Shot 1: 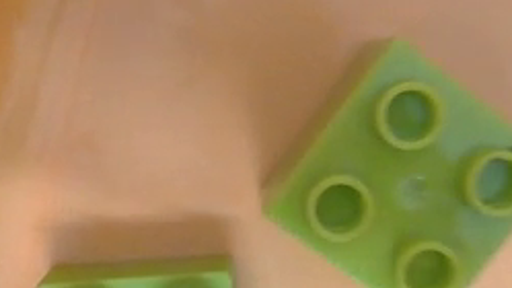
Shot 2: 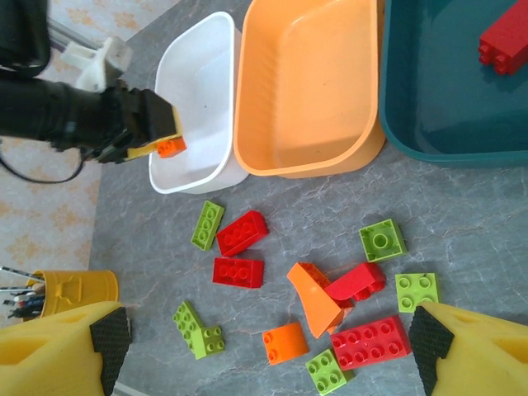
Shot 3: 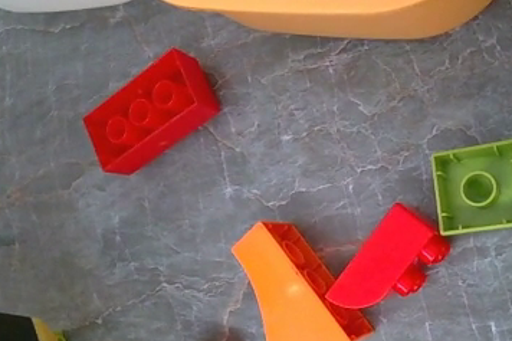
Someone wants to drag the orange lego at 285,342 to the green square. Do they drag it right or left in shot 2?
right

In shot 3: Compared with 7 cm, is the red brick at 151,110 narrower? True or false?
true

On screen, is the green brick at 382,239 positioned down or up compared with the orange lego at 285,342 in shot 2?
up

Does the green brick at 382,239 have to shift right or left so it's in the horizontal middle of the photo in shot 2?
left

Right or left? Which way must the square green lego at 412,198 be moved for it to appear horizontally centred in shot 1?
left

